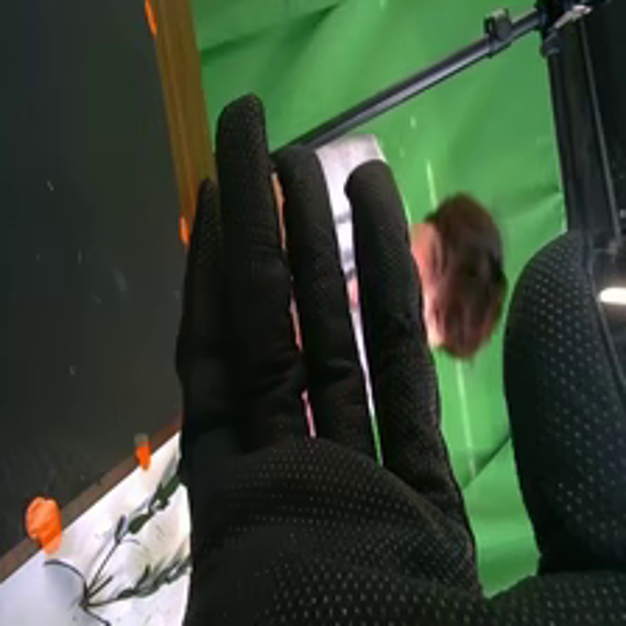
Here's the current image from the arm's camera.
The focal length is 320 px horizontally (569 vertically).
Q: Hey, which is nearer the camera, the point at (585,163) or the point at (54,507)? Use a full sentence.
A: Measured from the camera, the closer of the point at (585,163) and the point at (54,507) is the point at (54,507).
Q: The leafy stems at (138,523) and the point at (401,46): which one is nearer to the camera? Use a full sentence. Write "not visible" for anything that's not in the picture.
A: Between the leafy stems at (138,523) and the point at (401,46), the one more in the foreground is the leafy stems at (138,523).
